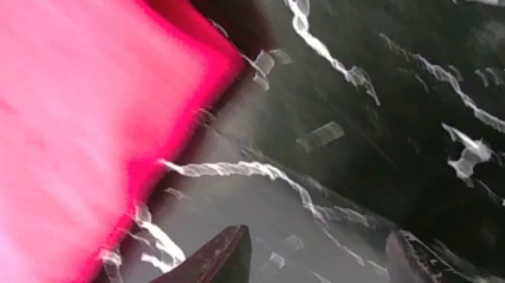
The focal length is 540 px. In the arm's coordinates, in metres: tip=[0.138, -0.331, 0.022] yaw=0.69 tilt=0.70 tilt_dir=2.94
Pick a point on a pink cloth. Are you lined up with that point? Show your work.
Pink cloth: at (52, 64)
Where the gripper would land if lowered straight down: (343, 227)
Gap right in the image: about -0.090 m
Gap up in the image: about 0.045 m
Image right, in the arm's axes = (cos(yaw), sin(yaw)) = (cos(0.69), sin(0.69)) = (0.771, 0.637)
Image up, in the arm's axes = (-sin(yaw), cos(yaw)) = (-0.637, 0.771)
Move = gap right * image right + gap up * image up = -0.090 * (0.771, 0.637) + 0.045 * (-0.637, 0.771) = (-0.098, -0.023) m
Goal = tip + move = (0.138, -0.331) + (-0.098, -0.023) = (0.040, -0.354) m
Length of the move = sqrt((-0.098)^2 + (-0.023)^2) = 0.101 m
Lined up (within 0.02 m)? 0.101 >= 0.02, so no
